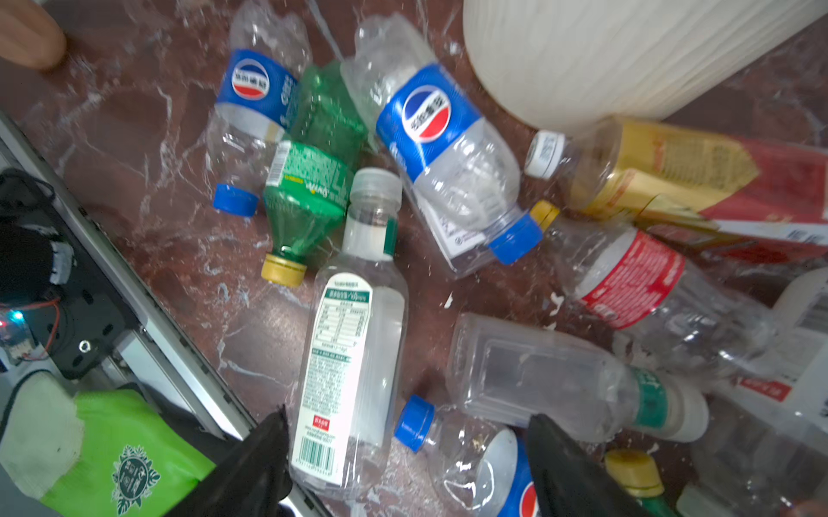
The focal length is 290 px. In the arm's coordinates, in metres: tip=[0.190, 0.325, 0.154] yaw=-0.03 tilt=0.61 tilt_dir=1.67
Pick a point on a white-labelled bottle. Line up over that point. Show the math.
White-labelled bottle: pixel (522, 370)
Where the gripper would land: (415, 351)
Gap right in the picture ~ 0.066 m
Gap up in the picture ~ -0.001 m
Picture right, in the arm's axes = (cos(yaw), sin(yaw)) = (cos(-0.03), sin(-0.03)) = (1.000, -0.030)
Picture up, in the arm's axes = (-sin(yaw), cos(yaw)) = (0.030, 1.000)
Move = gap right * picture right + gap up * picture up = 0.066 * (1.000, -0.030) + (-0.001) * (0.030, 1.000) = (0.066, -0.003) m
New position = tip + move = (0.190, 0.325) + (0.066, -0.003) = (0.256, 0.322) m
Distance to move = sqrt(0.066**2 + (-0.003)**2) = 0.066 m
Lined up before the move (within 0.02 m)? 0.066 >= 0.02, so no
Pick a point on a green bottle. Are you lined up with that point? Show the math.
Green bottle: pixel (315, 164)
Where the gripper would land: (415, 351)
Gap right in the picture ~ -0.068 m
Gap up in the picture ~ 0.128 m
Picture right, in the arm's axes = (cos(yaw), sin(yaw)) = (cos(-0.03), sin(-0.03)) = (1.000, -0.030)
Picture up, in the arm's axes = (-sin(yaw), cos(yaw)) = (0.030, 1.000)
Move = gap right * picture right + gap up * picture up = -0.068 * (1.000, -0.030) + 0.128 * (0.030, 1.000) = (-0.064, 0.130) m
New position = tip + move = (0.190, 0.325) + (-0.064, 0.130) = (0.126, 0.455) m
Distance to move = sqrt((-0.064)**2 + 0.130**2) = 0.145 m
Lined up (within 0.02 m)? 0.145 >= 0.02, so no
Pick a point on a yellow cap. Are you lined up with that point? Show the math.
Yellow cap: pixel (283, 272)
Where the gripper would land: (415, 351)
Gap right in the picture ~ -0.096 m
Gap up in the picture ~ 0.058 m
Picture right, in the arm's axes = (cos(yaw), sin(yaw)) = (cos(-0.03), sin(-0.03)) = (1.000, -0.030)
Picture up, in the arm's axes = (-sin(yaw), cos(yaw)) = (0.030, 1.000)
Move = gap right * picture right + gap up * picture up = -0.096 * (1.000, -0.030) + 0.058 * (0.030, 1.000) = (-0.094, 0.061) m
New position = tip + move = (0.190, 0.325) + (-0.094, 0.061) = (0.096, 0.386) m
Distance to move = sqrt((-0.094)**2 + 0.061**2) = 0.112 m
Lined up (within 0.02 m)? 0.112 >= 0.02, so no
